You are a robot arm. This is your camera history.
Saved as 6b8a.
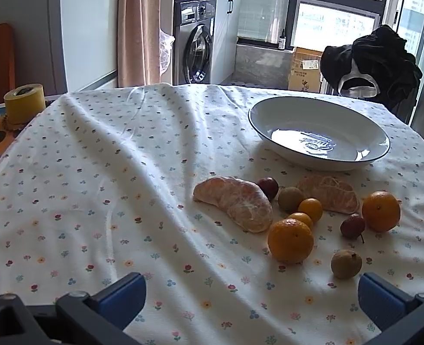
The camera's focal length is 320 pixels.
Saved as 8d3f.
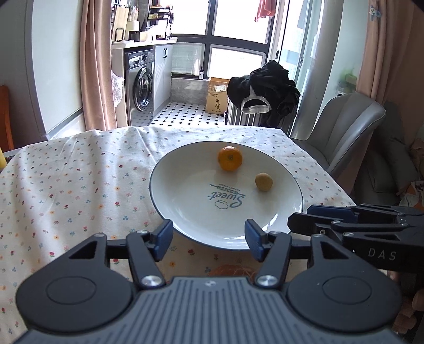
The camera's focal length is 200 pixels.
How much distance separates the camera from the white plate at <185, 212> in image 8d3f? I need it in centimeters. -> 25.2 cm
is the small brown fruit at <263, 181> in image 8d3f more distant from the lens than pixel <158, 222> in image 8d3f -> yes
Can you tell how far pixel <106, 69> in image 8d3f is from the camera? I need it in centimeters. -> 94.1 cm
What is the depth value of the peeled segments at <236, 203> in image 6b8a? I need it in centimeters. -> 32.5 cm
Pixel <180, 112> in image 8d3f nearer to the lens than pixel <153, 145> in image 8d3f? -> no
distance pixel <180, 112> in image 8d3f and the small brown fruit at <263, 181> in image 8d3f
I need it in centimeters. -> 227.5 cm
